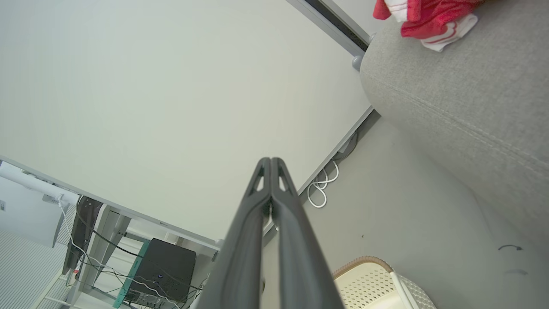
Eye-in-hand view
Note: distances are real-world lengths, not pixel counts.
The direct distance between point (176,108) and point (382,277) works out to 740 mm.
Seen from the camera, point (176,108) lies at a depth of 700 mm.
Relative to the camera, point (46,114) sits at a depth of 665 mm.
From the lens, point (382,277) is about 441 mm away.
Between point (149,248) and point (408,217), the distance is 2183 mm.
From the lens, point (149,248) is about 1946 mm away.
